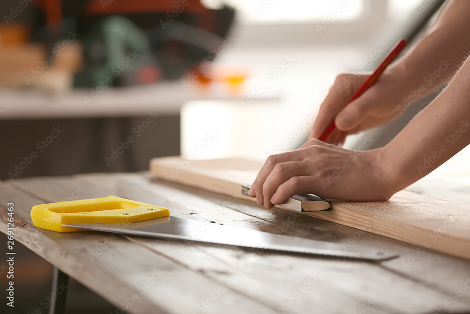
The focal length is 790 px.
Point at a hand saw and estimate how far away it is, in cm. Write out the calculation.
Location: (180, 227)
Edges: (31, 210), (397, 255)
Size in pixels = √((397 − 31)² + (255 − 210)²) = 369 px
Real size ≈ 39.3 cm
Depth = focal length × real size / size in pixels = 790 × 39.3 / 369 = 84.1 cm
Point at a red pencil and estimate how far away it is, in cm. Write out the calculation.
Location: (369, 82)
Edges: (320, 140), (404, 41)
Size in pixels = √((404 − 320)² + (140 − 41)²) = 130 px
Real size ≈ 17.3 cm
Depth = focal length × real size / size in pixels = 790 × 17.3 / 130 = 105.1 cm
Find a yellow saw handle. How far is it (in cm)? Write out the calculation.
Location: (93, 212)
Edges: (31, 216), (168, 209)
Size in pixels = √((168 − 31)² + (216 − 209)²) = 137 px
Real size ≈ 15.2 cm
Depth = focal length × real size / size in pixels = 790 × 15.2 / 137 = 87.6 cm
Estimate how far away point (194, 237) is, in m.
0.81
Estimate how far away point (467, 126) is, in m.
0.84
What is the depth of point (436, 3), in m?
1.45
